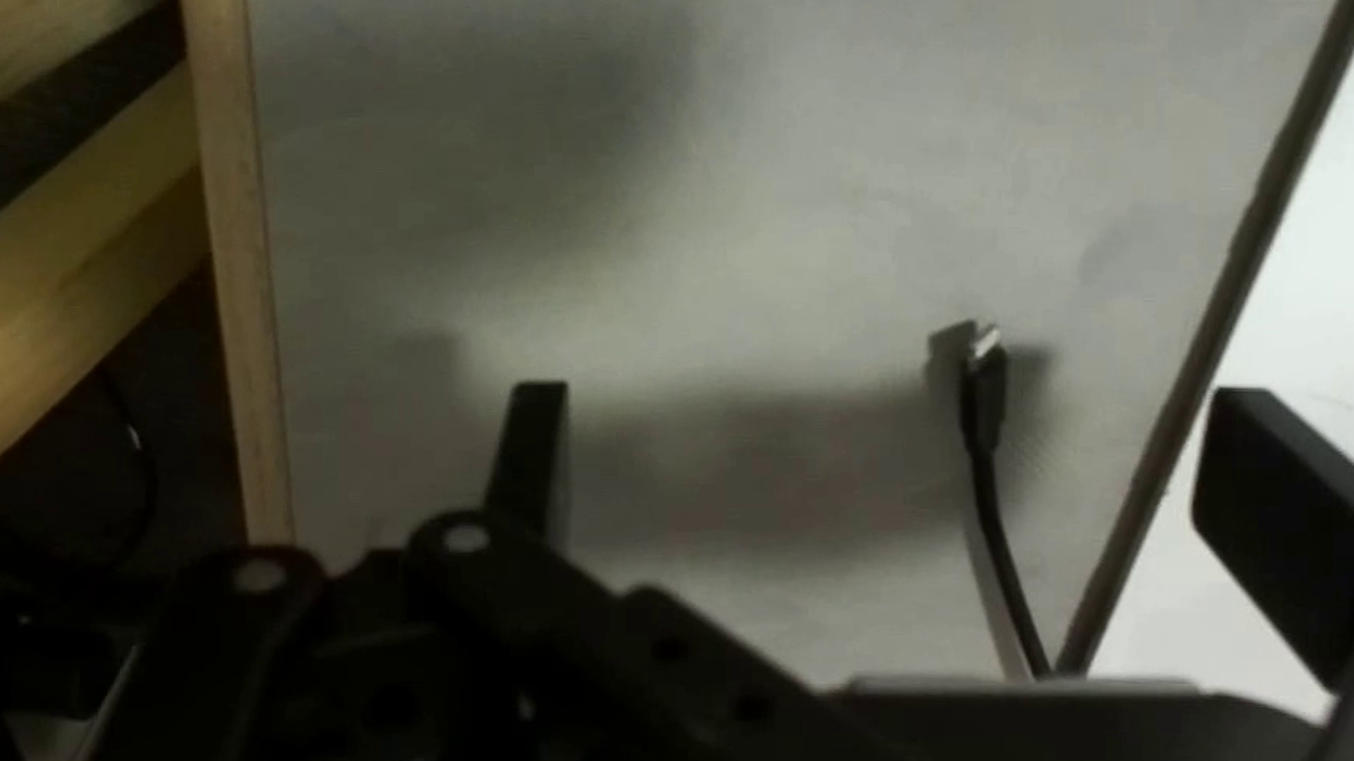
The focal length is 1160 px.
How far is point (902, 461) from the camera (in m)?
0.211
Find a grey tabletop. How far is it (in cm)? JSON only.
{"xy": [833, 198], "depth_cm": 18.1}
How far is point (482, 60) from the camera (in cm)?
17.2
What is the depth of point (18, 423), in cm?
26.2
